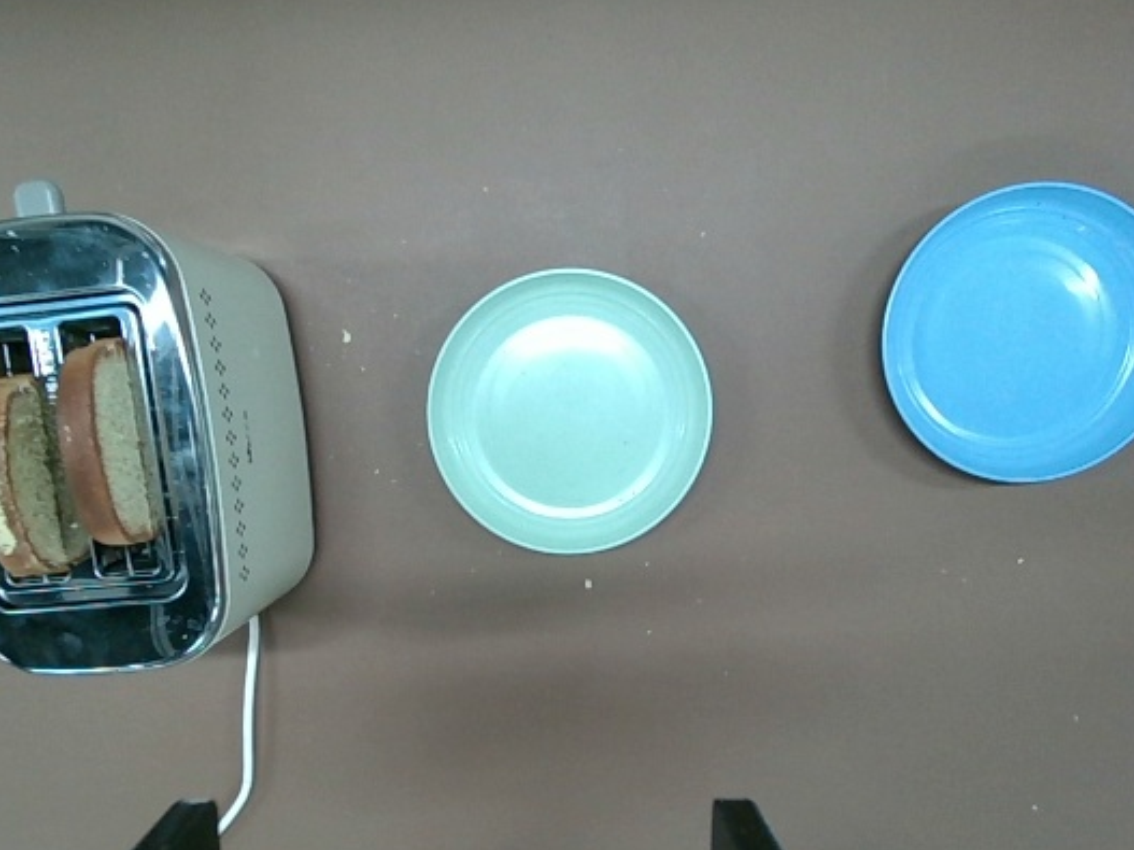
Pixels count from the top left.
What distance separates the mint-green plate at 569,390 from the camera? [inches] ~23.6 inches
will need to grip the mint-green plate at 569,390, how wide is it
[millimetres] ~197 millimetres
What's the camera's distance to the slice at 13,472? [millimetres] ~411 millimetres
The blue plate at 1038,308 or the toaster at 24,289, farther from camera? The blue plate
